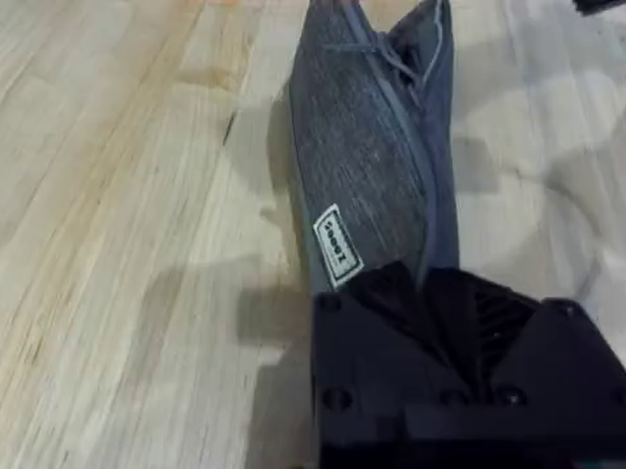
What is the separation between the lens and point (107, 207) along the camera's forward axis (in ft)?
0.876

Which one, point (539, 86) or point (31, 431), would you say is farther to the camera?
point (539, 86)

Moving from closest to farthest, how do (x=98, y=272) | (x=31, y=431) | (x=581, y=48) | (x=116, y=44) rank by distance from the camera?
(x=31, y=431)
(x=98, y=272)
(x=116, y=44)
(x=581, y=48)

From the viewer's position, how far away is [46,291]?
0.235 meters

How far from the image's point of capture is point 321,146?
0.248 m

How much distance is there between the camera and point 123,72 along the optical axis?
324 mm

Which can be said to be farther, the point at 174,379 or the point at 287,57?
the point at 287,57

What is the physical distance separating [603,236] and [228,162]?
0.865 ft

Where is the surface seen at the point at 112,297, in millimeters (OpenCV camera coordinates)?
(-103, 32, 241)

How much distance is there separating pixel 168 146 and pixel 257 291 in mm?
113

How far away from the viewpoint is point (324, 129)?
0.806 feet

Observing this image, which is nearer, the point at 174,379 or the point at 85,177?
the point at 174,379

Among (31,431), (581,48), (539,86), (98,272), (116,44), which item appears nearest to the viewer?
(31,431)

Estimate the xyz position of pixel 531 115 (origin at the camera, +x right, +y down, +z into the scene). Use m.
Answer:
(0.179, -0.098, 0.394)

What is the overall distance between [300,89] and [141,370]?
0.176 meters

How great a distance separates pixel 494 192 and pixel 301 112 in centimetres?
15.5

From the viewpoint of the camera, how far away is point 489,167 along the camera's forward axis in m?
0.350

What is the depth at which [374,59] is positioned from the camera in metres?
0.227

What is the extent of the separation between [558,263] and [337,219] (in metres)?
0.172

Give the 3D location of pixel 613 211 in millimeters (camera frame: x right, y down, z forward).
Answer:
(220, -17, 353)

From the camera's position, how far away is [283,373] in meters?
0.239

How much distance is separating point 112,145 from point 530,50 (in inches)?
14.83

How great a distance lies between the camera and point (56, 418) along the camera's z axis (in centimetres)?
20.7
